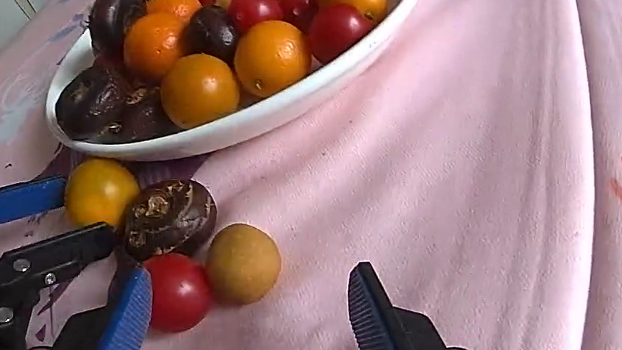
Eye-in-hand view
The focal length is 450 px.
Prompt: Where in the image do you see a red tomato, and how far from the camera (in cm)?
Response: (178, 291), 15.1 centimeters

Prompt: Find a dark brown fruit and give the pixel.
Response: (169, 215)

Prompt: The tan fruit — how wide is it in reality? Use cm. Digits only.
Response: 2.7

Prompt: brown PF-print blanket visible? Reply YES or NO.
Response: NO.

